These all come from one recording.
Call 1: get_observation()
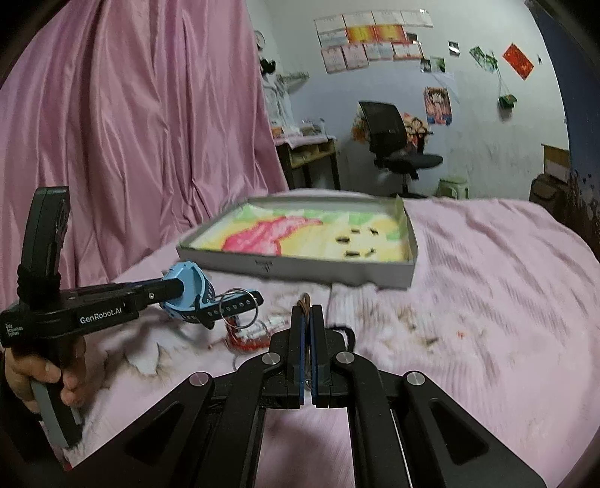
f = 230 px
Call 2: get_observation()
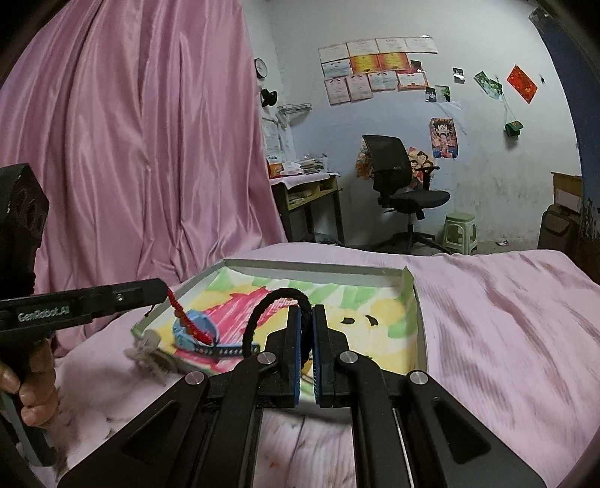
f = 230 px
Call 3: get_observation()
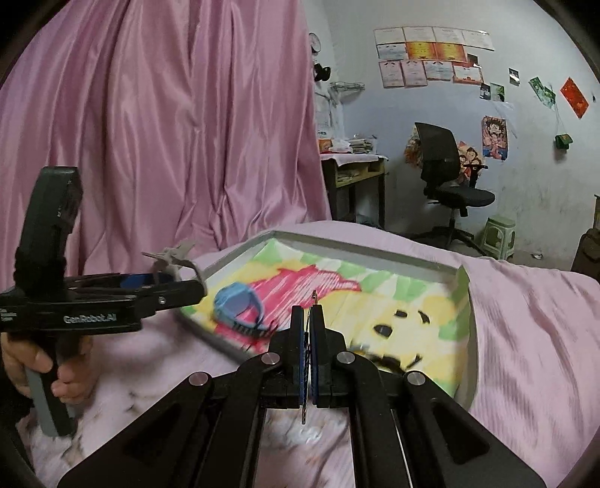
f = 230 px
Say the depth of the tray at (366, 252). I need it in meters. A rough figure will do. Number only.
0.37

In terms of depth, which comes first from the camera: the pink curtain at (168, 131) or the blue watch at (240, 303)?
blue watch

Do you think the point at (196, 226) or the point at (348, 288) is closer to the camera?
point at (348, 288)

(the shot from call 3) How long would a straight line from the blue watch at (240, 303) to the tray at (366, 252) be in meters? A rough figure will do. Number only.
0.22

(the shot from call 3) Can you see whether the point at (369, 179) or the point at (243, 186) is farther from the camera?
point at (369, 179)

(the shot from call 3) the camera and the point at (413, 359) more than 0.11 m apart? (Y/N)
Y

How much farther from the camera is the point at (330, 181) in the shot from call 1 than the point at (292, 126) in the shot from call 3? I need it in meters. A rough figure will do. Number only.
1.22

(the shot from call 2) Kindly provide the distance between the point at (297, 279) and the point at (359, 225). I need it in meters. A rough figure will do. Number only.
1.82

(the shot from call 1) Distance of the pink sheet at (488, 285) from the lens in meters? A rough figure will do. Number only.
0.21

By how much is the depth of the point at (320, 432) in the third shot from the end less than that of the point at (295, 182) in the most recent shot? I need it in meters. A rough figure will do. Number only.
0.90

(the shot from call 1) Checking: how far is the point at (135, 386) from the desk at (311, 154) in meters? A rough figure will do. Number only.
1.60

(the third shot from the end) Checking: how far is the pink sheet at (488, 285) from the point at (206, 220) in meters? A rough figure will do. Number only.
0.90

